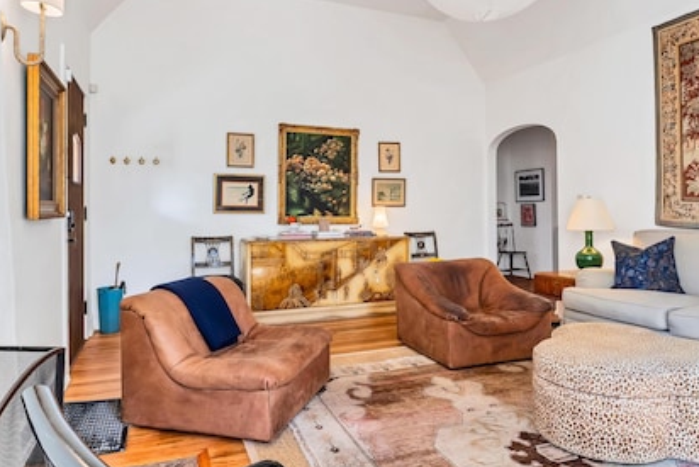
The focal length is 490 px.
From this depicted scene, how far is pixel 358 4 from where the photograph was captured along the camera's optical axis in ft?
18.8

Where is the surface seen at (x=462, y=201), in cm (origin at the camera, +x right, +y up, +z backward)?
(149, 44, -646)

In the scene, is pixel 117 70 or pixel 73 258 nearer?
pixel 73 258

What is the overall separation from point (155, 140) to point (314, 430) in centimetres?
367

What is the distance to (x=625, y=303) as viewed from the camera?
11.5 ft

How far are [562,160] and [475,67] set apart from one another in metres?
1.88

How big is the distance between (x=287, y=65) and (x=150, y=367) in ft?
13.2

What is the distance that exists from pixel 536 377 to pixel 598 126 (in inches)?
134

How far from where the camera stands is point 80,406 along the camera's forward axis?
9.51 ft

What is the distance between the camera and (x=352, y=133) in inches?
230

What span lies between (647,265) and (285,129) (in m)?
3.76

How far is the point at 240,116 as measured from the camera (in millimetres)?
5367

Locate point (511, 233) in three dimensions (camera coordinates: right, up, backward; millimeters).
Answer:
(2848, 16, -8636)

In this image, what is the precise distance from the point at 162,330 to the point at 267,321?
2599 mm

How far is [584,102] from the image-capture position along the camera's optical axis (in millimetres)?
5032

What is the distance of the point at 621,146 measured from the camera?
465 centimetres

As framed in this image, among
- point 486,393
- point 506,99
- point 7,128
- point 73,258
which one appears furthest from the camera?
point 506,99

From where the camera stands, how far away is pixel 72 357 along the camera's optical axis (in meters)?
3.77

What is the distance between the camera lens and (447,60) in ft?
20.8

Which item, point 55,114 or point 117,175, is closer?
point 55,114

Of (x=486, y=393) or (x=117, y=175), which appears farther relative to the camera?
(x=117, y=175)

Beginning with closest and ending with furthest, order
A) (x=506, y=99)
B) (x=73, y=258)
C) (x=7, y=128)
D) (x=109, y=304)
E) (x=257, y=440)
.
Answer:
(x=7, y=128) < (x=257, y=440) < (x=73, y=258) < (x=109, y=304) < (x=506, y=99)

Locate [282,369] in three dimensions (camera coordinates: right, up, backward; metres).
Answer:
(-0.33, -0.67, -2.48)
